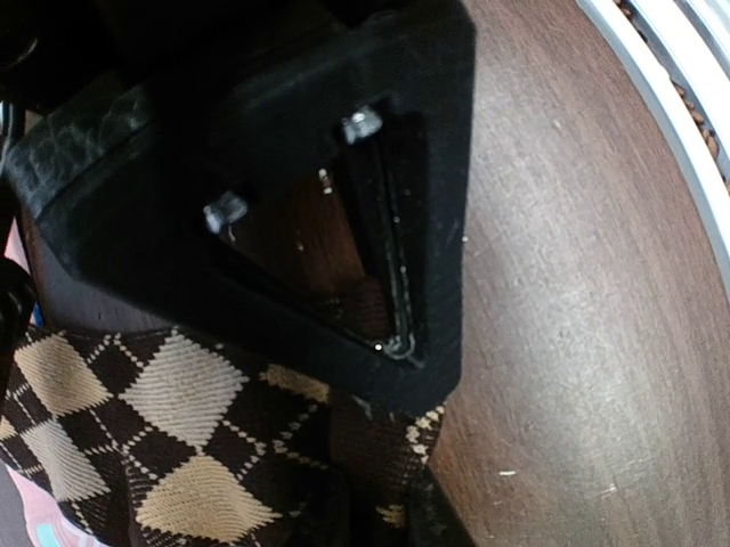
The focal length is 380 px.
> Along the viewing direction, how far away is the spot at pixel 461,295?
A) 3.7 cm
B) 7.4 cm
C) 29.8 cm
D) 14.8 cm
B) 7.4 cm
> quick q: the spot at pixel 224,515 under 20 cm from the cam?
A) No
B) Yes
B) Yes
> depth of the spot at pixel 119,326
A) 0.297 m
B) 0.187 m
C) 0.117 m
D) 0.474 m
C) 0.117 m
